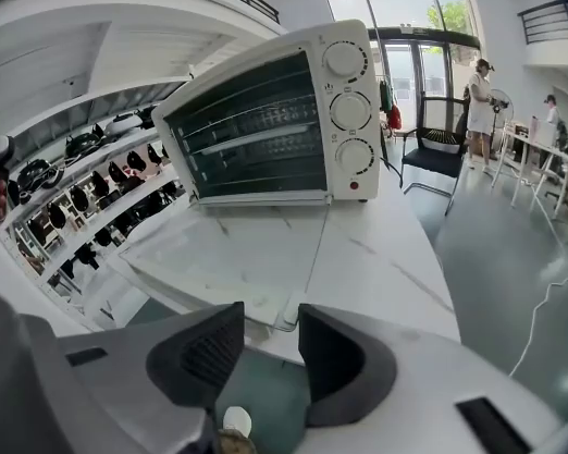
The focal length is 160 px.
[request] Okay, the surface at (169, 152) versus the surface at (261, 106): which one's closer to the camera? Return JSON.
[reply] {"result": "surface at (261, 106)"}
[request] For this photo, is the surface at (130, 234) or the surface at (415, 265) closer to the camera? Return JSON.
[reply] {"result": "surface at (415, 265)"}
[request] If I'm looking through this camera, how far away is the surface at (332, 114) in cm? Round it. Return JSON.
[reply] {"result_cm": 19}
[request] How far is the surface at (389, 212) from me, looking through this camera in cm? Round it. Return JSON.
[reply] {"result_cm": 25}
